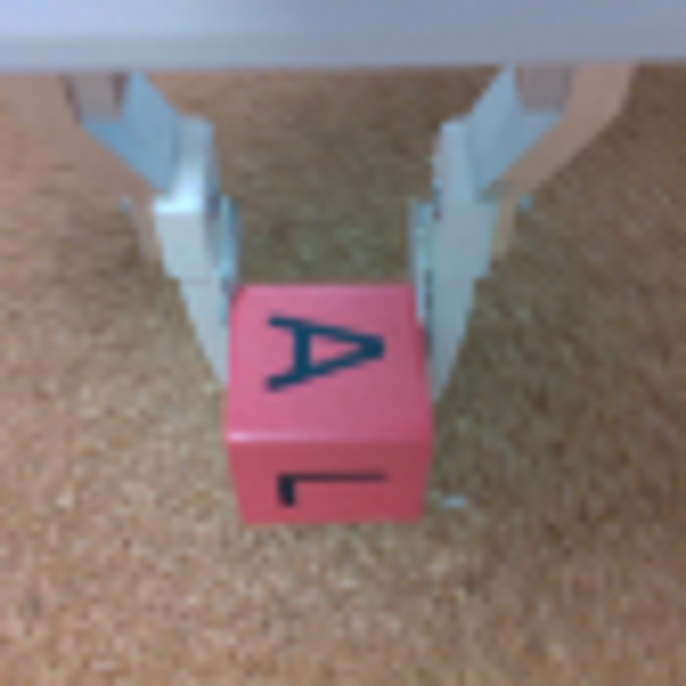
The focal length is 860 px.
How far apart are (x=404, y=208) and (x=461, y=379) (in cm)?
6.3

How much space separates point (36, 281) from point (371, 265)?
10.7 cm

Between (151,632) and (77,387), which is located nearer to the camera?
(151,632)

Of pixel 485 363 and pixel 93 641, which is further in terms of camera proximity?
pixel 485 363

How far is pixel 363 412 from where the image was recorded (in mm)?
160

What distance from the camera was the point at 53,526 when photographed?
229 millimetres

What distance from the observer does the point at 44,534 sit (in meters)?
0.228

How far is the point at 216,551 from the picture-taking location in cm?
21.9

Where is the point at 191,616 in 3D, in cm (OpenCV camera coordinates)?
(-3.9, 6.7, 21.2)

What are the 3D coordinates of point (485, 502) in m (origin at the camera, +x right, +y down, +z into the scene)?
(0.034, 0.040, 0.216)

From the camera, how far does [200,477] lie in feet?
0.755

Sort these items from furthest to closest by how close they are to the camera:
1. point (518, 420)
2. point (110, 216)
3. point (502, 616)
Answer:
1. point (110, 216)
2. point (518, 420)
3. point (502, 616)

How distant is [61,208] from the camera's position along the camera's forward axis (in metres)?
0.288

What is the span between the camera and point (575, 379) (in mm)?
229

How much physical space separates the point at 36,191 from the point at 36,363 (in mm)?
70

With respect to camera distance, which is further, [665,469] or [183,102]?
[183,102]

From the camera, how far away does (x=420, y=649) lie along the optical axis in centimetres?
20.0

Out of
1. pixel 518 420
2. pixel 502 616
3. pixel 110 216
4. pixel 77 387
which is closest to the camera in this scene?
pixel 502 616

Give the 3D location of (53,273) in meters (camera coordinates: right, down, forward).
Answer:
(-0.095, -0.022, 0.274)

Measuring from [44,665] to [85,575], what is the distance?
22 mm

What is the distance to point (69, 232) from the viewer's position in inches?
11.10

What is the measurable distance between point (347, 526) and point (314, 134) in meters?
0.137
